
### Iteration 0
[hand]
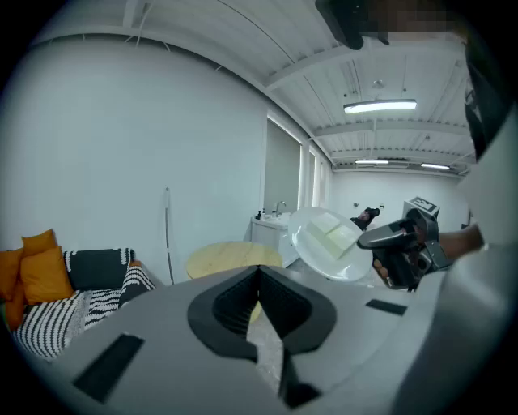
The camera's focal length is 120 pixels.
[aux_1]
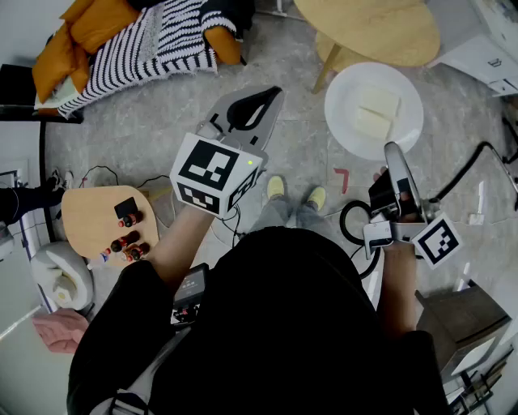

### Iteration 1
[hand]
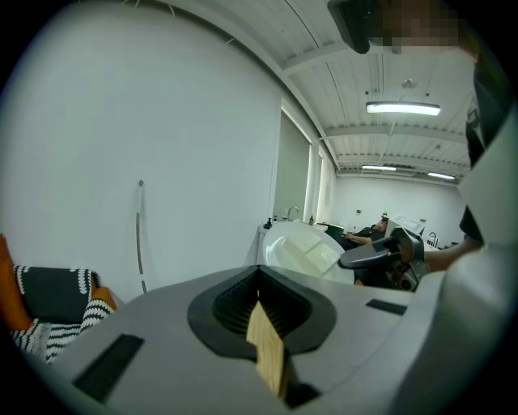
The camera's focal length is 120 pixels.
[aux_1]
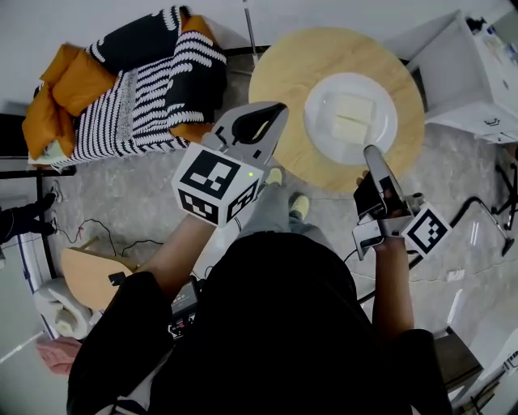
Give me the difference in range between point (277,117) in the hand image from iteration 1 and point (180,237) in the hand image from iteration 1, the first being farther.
388mm

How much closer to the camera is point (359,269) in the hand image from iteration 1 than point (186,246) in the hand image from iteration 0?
873mm

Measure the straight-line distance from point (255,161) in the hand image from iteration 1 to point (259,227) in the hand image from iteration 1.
591mm

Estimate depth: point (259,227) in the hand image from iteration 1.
1130mm

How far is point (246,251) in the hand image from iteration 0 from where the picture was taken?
781mm

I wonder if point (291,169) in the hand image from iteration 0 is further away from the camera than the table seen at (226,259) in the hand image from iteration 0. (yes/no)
yes

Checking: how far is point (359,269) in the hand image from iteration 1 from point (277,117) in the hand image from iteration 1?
1333mm

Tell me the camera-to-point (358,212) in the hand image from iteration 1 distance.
3273mm

